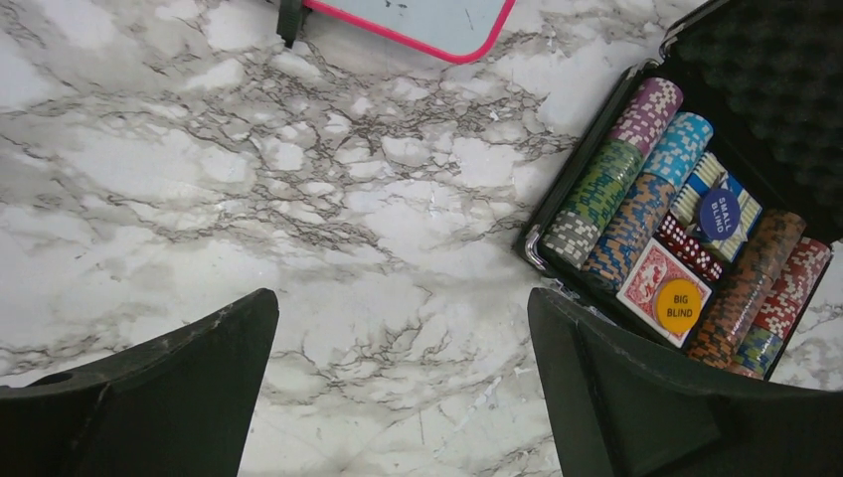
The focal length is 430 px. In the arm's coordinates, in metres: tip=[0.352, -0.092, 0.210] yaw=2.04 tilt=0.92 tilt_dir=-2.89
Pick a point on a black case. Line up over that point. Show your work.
Black case: pixel (751, 50)
Going straight down, the gripper lands at: (346, 271)
Gap right in the picture ≈ 0.306 m
Gap up in the picture ≈ 0.174 m
Picture right, in the arm's axes = (cos(yaw), sin(yaw)) = (cos(2.04), sin(2.04)) = (-0.452, 0.892)
Picture up, in the arm's axes = (-sin(yaw), cos(yaw)) = (-0.892, -0.452)
Move = gap right × picture right + gap up × picture up = 0.306 × (-0.452, 0.892) + 0.174 × (-0.892, -0.452) = (-0.294, 0.194) m
New position = tip + move = (0.352, -0.092) + (-0.294, 0.194) = (0.058, 0.102) m
Length of the move = √((-0.294)² + 0.194²) = 0.352 m
Lined up before the move (within 0.02 m)? 0.352 ≥ 0.02, so no
